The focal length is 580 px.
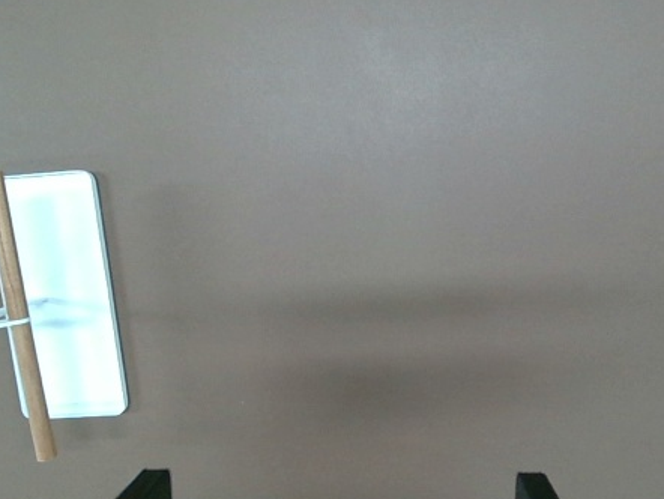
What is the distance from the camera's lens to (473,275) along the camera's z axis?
0.53 metres

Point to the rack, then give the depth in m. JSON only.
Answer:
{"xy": [71, 295], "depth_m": 0.584}

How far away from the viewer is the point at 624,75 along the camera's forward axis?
49.0 centimetres

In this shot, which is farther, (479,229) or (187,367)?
(187,367)

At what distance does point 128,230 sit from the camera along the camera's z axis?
0.57 metres

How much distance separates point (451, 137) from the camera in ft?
1.70

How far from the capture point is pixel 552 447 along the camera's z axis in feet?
1.78

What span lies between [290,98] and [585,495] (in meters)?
0.47

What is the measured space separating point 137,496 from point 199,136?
450 millimetres

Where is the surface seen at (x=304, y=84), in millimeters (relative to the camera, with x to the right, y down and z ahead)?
(-24, -147, 529)

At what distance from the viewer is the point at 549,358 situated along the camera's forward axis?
1.742 feet

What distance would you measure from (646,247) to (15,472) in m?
0.67

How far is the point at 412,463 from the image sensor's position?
563mm

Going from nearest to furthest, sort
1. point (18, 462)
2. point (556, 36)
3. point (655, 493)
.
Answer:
point (556, 36), point (655, 493), point (18, 462)

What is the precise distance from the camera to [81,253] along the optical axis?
1.893ft

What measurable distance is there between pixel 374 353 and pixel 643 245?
10.53 inches

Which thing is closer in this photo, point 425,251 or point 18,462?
point 425,251

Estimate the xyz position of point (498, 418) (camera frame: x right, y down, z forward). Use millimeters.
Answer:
(160, 163, 545)
